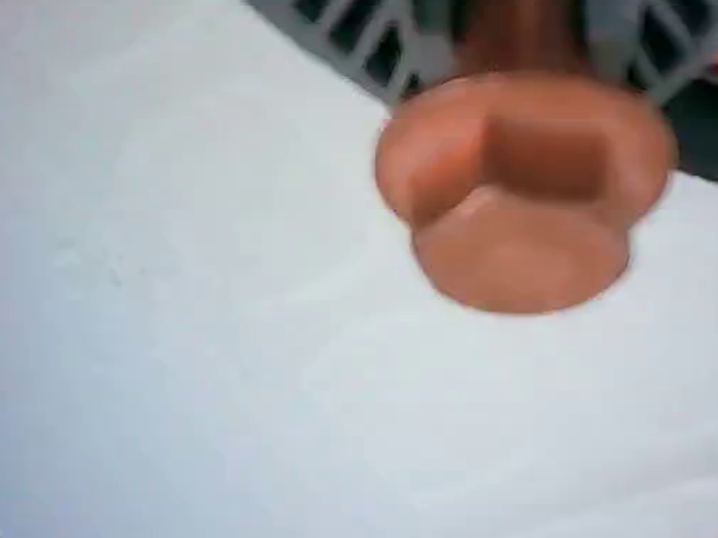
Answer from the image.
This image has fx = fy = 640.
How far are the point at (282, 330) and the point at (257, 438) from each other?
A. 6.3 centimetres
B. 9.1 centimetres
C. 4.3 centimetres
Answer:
C
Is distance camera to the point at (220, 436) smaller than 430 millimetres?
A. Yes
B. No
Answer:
A
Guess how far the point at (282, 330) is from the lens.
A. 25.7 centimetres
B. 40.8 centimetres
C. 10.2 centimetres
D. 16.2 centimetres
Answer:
A
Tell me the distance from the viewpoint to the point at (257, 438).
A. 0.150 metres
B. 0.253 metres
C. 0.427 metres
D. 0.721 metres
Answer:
B
